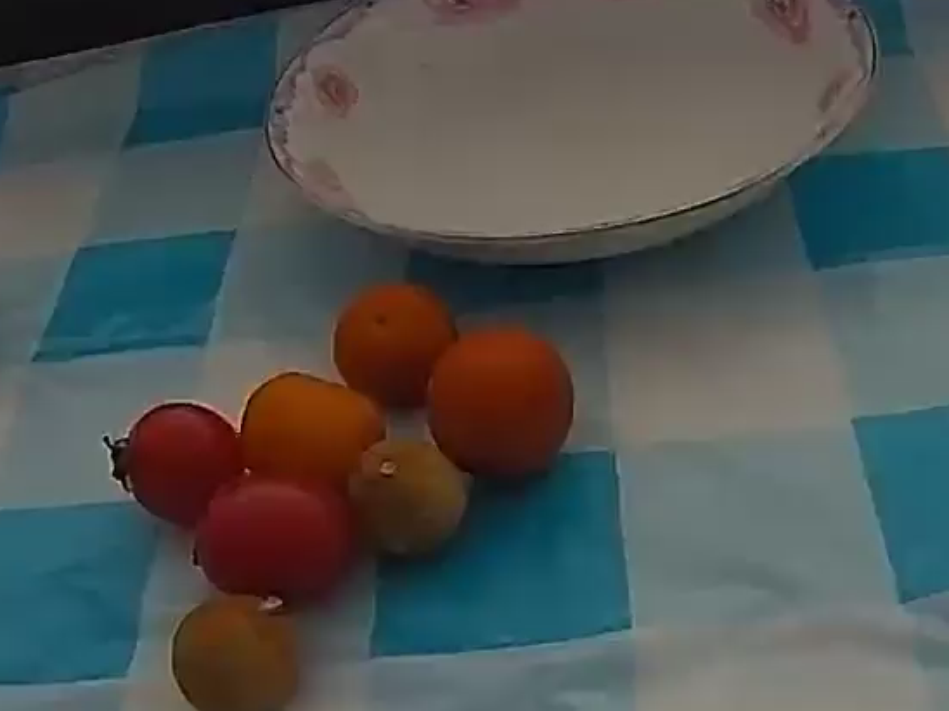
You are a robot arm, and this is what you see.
[request] Someone behind the camera is looking at the orange at <504, 400>. Which way should they turn their head to see the red tomato at <274, 542>, left or right?
[reply] left
[request] To close the gap between the red tomato at <274, 542> and the orange at <504, 400> by moving only the orange at <504, 400>, which way should the arm slide it in the image, left or right?
[reply] left
[request] With y pointing up, when moving the mouse from the red tomato at <274, 542> to the orange at <504, 400>, is the vertical offset negative or positive?
[reply] positive
